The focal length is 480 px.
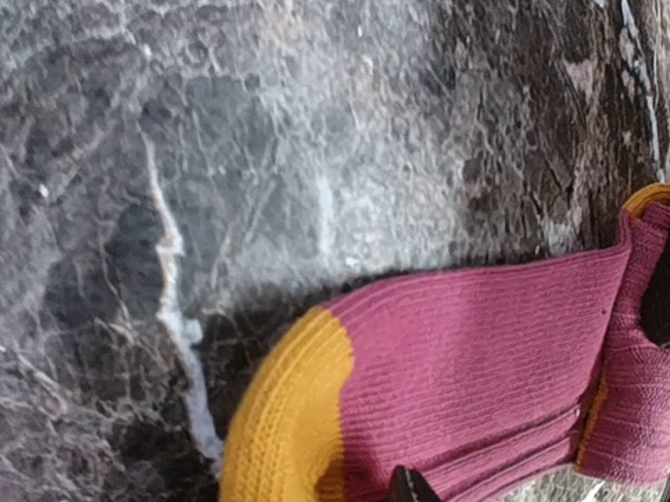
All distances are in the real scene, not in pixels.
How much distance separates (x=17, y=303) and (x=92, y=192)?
0.026 metres

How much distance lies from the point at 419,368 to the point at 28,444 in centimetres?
8.6

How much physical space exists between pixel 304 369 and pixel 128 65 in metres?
0.065

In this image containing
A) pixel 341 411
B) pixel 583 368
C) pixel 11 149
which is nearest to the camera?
pixel 11 149

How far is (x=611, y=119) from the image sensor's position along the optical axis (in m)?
0.135

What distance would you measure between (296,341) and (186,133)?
0.044 meters

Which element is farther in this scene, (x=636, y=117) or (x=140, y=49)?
(x=636, y=117)

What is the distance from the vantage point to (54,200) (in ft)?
0.253

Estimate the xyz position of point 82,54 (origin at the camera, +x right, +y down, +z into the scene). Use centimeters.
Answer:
(-4.7, -3.7, 7.6)

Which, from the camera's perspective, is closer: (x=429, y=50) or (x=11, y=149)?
(x=11, y=149)

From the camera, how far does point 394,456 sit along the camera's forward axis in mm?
103

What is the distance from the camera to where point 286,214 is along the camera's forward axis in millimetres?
95

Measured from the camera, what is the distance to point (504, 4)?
114 mm

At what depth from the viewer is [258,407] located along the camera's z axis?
0.077 meters

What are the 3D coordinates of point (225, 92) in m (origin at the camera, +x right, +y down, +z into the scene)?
(-0.021, -0.031, 0.088)

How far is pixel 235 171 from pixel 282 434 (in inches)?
1.96

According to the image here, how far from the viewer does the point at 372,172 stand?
0.334 ft

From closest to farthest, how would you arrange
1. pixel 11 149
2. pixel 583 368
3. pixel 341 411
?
pixel 11 149
pixel 341 411
pixel 583 368

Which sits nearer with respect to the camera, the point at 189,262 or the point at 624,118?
the point at 189,262

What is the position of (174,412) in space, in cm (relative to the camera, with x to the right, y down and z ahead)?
(-3.2, 3.3, 8.9)

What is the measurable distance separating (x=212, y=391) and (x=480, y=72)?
3.87 inches

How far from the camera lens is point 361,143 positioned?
100 mm

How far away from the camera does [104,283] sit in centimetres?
8.2
